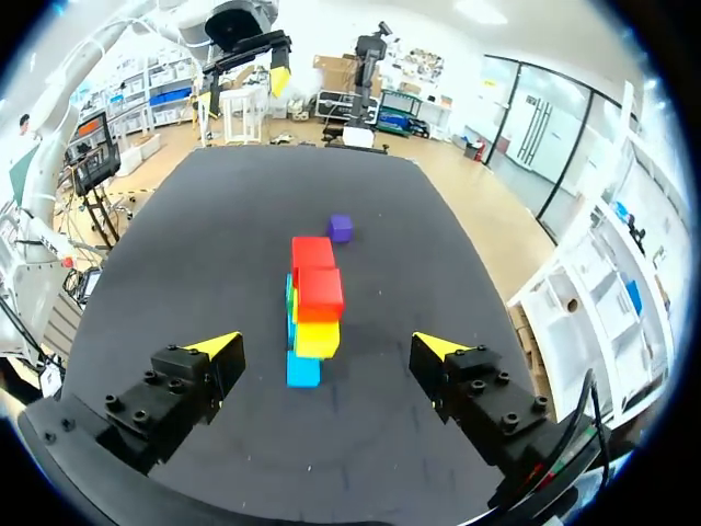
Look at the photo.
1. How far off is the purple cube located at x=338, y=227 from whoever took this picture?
Roughly 33.7 centimetres from the viewpoint.
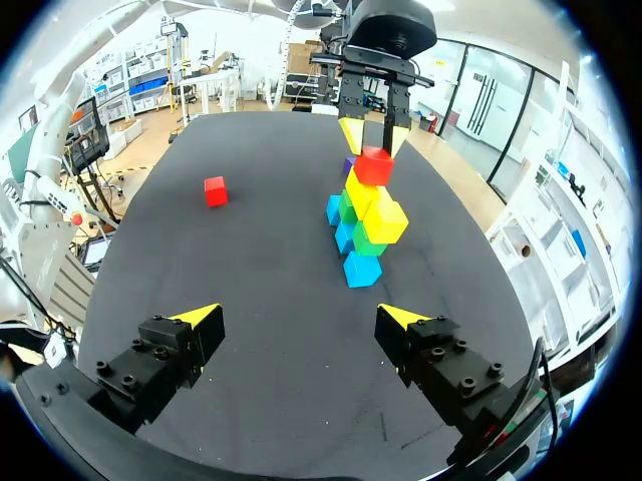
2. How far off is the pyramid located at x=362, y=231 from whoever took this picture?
Roughly 20.9 centimetres from the viewpoint.
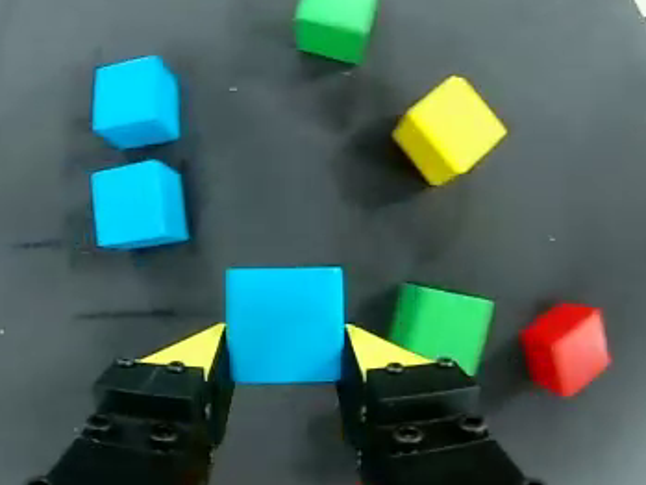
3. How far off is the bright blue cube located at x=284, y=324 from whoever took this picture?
Roughly 10.3 centimetres from the viewpoint.
